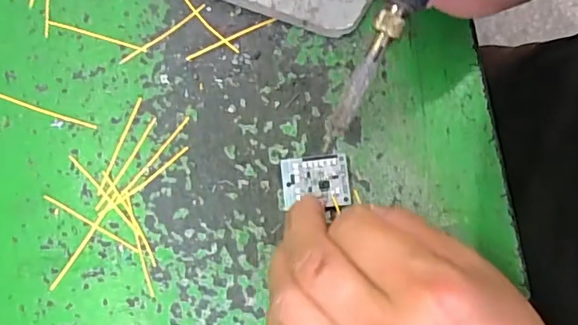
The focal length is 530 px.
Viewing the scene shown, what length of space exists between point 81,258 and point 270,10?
154 mm

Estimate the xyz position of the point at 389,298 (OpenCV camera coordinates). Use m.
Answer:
(0.034, 0.046, 0.180)

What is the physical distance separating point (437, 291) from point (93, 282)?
157 mm

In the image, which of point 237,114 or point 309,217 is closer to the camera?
point 309,217

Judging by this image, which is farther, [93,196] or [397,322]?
[93,196]

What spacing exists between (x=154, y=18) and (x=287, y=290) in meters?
0.17

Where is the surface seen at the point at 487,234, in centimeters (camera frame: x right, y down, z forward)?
(9.6, 3.5, 25.9)

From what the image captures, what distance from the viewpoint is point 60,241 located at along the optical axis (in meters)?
0.25

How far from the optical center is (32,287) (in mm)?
245

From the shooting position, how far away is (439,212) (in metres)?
0.26

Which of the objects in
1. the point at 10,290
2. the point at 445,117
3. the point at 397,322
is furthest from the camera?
the point at 445,117

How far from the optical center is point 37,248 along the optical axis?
249 mm

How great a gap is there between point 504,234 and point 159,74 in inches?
7.50

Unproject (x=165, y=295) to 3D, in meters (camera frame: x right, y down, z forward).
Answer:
(-0.057, 0.062, 0.246)

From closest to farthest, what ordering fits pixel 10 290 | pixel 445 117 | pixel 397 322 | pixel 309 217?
pixel 397 322 → pixel 309 217 → pixel 10 290 → pixel 445 117

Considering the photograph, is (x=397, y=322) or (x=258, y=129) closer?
(x=397, y=322)

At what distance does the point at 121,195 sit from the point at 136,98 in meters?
0.05

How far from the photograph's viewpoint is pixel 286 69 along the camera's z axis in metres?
0.28

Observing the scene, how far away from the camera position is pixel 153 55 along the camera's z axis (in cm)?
27.6

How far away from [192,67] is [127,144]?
0.169 ft

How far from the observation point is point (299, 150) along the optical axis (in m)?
0.27

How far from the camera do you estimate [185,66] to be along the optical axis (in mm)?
275

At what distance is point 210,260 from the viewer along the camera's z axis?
25.1cm
